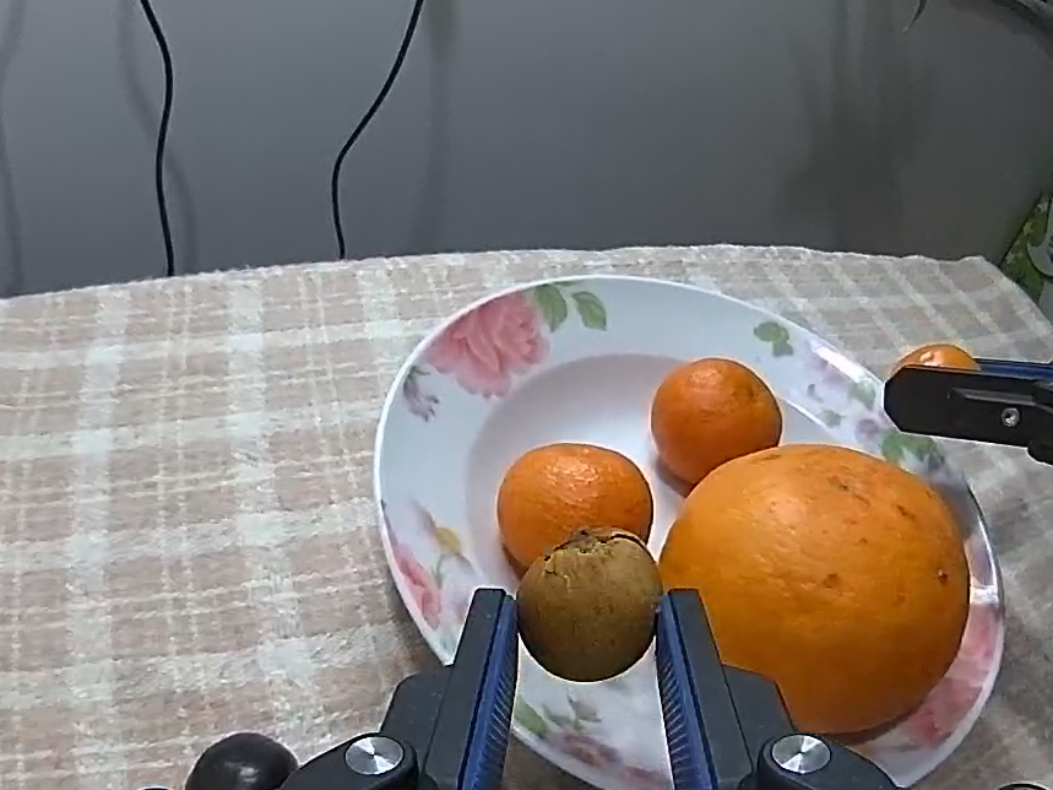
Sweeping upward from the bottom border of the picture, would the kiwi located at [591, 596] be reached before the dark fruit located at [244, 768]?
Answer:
no
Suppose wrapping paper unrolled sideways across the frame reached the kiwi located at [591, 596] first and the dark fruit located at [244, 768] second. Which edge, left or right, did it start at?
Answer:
right
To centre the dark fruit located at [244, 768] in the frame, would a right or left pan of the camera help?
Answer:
left
